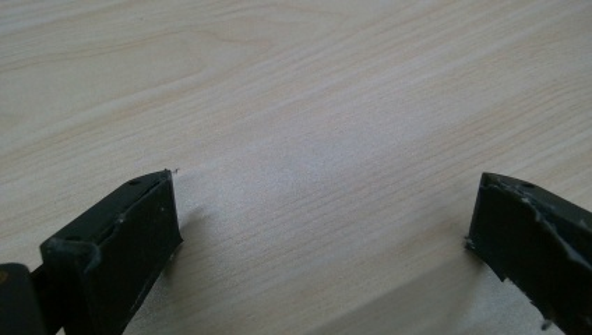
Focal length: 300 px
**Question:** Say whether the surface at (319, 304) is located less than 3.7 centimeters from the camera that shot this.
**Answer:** no

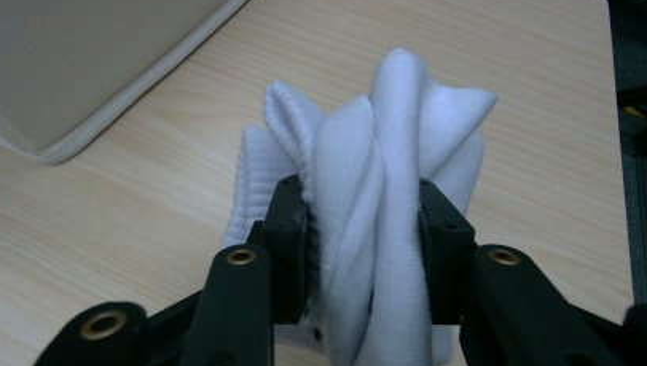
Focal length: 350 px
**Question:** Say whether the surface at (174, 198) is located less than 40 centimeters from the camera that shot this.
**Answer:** yes

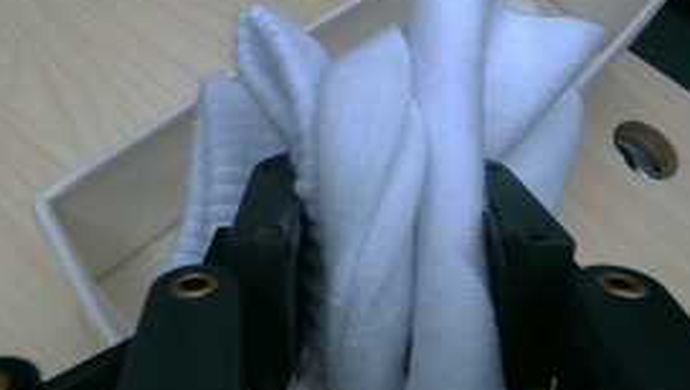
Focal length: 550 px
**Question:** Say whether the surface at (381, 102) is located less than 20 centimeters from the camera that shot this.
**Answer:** yes

